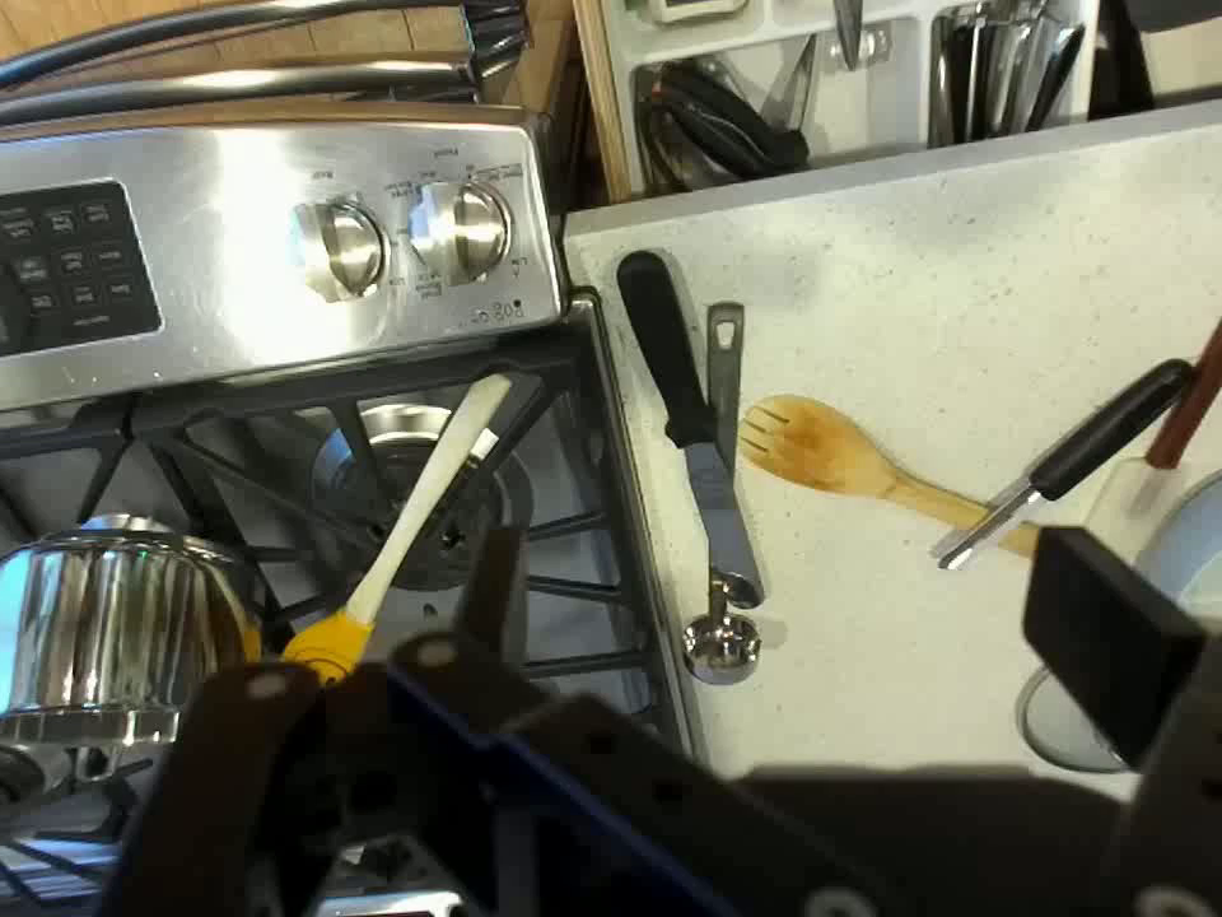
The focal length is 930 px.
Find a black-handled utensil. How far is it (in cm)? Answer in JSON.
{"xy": [1130, 412], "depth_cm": 56.8}
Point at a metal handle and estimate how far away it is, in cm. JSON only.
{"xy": [367, 74], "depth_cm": 49.5}
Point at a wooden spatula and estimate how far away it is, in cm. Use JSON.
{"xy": [802, 441], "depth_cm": 59.7}
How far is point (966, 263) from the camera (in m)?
0.525
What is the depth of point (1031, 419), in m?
0.585
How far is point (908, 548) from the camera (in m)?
0.649
